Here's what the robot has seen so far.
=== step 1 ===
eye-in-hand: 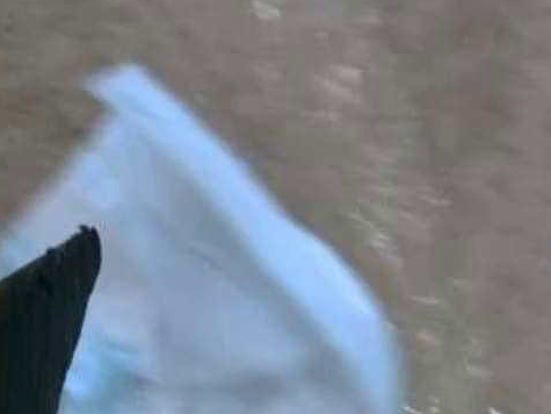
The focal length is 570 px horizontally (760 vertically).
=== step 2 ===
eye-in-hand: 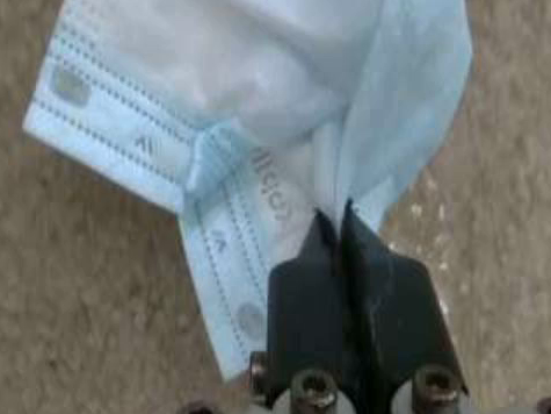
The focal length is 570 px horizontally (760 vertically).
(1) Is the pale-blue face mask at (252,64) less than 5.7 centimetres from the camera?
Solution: no
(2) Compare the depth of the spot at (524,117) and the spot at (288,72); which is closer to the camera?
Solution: the spot at (288,72)
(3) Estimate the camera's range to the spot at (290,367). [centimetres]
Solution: 9.8 centimetres
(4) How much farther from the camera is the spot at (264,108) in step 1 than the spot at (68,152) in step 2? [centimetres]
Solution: 5.3 centimetres
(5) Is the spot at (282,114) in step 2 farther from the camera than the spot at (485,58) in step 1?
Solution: no
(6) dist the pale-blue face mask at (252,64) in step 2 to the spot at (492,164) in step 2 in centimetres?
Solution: 9.4 centimetres
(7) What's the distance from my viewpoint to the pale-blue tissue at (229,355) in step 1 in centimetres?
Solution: 17.2 centimetres
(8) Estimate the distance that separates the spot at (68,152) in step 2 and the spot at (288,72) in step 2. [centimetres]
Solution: 5.1 centimetres
